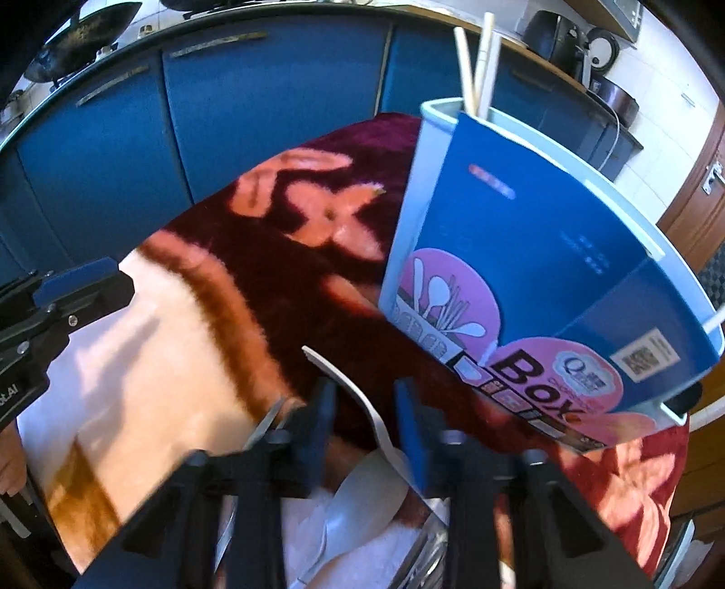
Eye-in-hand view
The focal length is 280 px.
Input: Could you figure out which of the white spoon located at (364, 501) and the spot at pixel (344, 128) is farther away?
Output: spot at pixel (344, 128)
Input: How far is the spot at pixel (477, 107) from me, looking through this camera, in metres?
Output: 0.090
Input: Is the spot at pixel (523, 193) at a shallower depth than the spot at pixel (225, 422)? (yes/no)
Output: yes
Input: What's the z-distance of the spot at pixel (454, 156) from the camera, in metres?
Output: 0.071
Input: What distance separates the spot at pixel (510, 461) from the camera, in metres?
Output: 0.066
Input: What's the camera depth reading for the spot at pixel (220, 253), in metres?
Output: 0.168
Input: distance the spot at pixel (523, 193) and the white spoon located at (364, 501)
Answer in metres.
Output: 0.127
